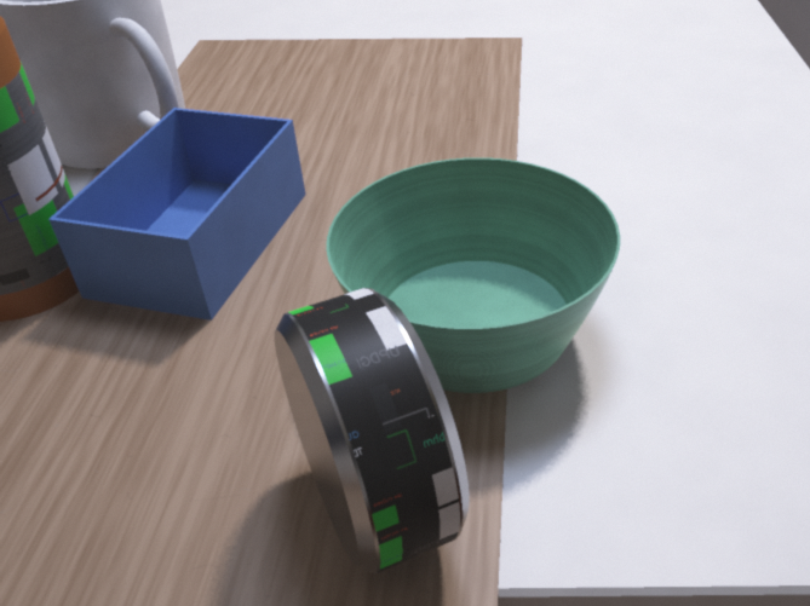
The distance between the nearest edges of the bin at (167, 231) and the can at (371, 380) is 8.8 cm.
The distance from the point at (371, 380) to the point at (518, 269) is 17.4 cm.
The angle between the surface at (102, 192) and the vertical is 0°.
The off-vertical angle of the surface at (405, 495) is 20°.
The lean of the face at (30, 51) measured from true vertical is 1°.
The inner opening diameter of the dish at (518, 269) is 11.4 cm.
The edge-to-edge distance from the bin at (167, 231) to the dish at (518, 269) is 5.8 cm.
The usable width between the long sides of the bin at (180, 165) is 6.5 cm.
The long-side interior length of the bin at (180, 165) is 10.3 cm.
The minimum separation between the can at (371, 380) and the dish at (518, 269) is 0.7 cm.
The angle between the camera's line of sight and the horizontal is 40°.
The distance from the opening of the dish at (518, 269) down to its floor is 4.6 cm.
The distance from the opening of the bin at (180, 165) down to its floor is 4.3 cm.
